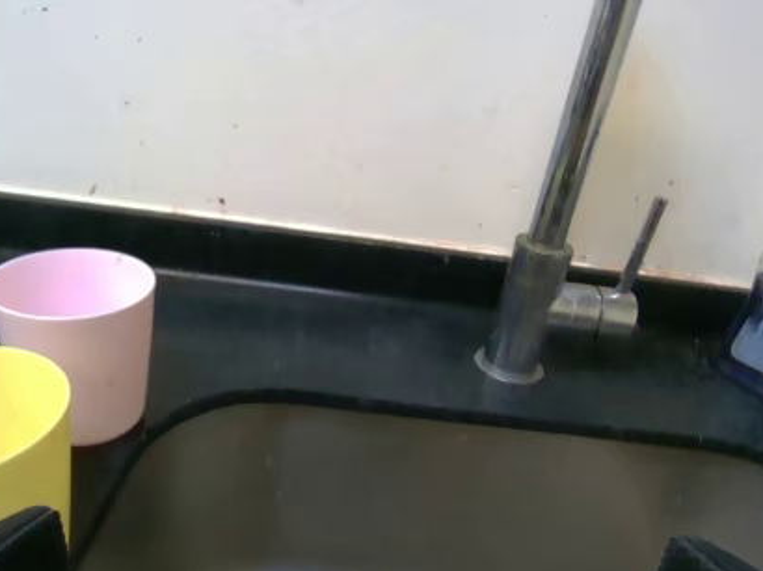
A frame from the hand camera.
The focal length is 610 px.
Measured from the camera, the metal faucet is 0.37 metres away.
